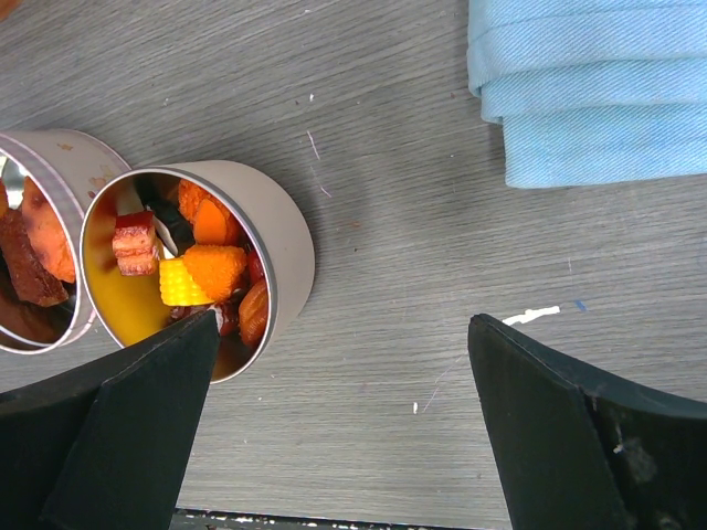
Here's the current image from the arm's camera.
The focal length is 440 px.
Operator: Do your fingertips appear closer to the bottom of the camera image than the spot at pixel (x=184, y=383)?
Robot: No.
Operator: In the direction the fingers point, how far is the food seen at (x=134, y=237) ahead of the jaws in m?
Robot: 0.081 m in the pointing direction.
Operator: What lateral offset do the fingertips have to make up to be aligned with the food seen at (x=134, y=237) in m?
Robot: About 0.114 m left, I think.
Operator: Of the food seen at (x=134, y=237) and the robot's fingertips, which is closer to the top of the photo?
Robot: The food seen at (x=134, y=237) is nearer the top of the photo than the robot's fingertips.
